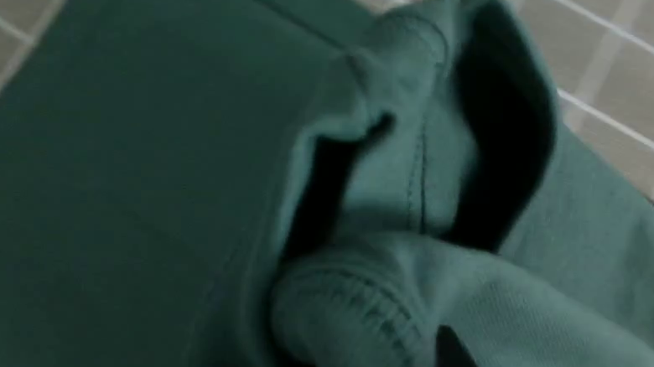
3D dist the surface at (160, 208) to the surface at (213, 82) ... 6 centimetres
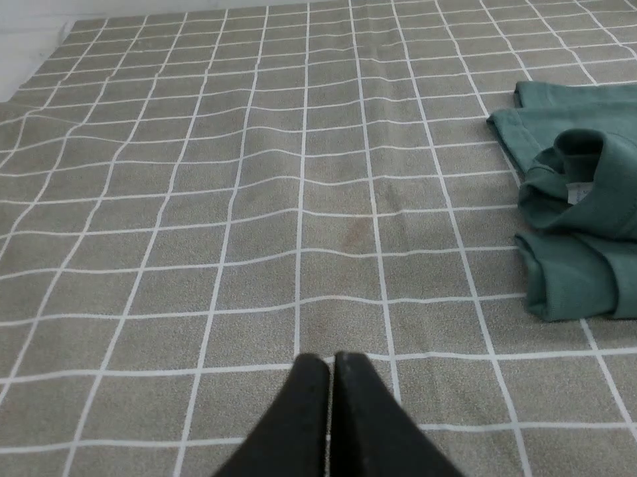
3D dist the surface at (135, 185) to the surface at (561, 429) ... 31 centimetres
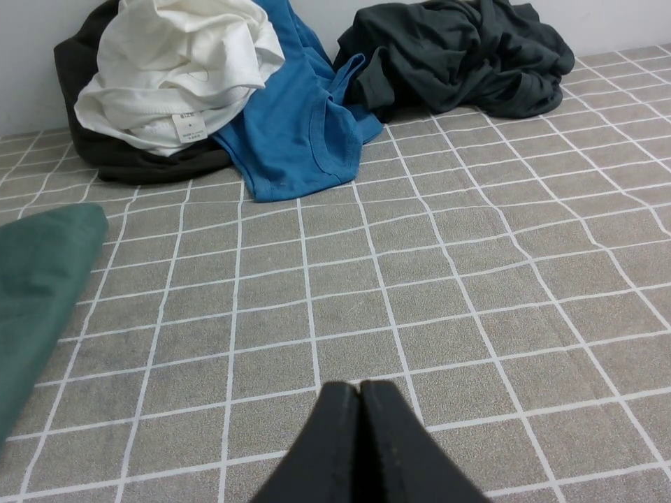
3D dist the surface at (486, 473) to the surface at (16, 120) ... 72 centimetres
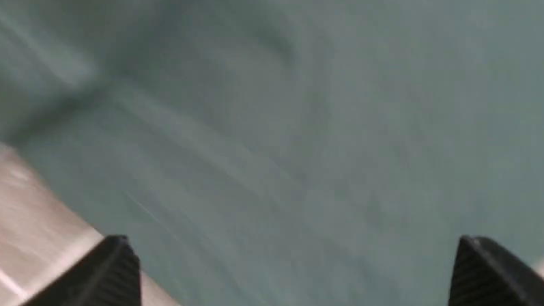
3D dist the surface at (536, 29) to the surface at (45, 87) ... 14 centimetres
